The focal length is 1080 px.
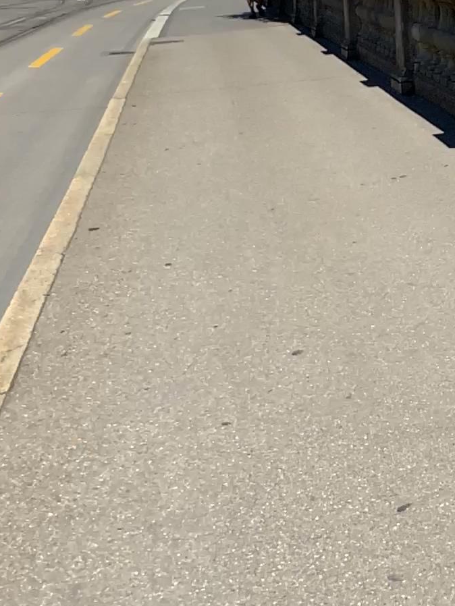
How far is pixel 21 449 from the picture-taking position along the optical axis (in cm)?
331

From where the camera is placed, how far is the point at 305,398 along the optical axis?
3.39 metres

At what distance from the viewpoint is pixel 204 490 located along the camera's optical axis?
2.91 m

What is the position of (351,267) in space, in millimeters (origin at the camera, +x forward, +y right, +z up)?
(4543, 523, 148)

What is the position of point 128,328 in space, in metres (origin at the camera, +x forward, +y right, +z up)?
(4.15, -0.37, -0.09)

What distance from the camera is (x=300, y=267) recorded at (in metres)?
4.61

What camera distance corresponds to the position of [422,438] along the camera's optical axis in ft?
9.89

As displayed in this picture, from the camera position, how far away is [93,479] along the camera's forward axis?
9.99 feet

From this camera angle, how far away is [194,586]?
2.49m

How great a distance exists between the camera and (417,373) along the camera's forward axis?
11.3 ft

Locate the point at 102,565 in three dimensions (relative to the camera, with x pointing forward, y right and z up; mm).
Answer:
(2614, -285, -611)

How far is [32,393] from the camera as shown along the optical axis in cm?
372
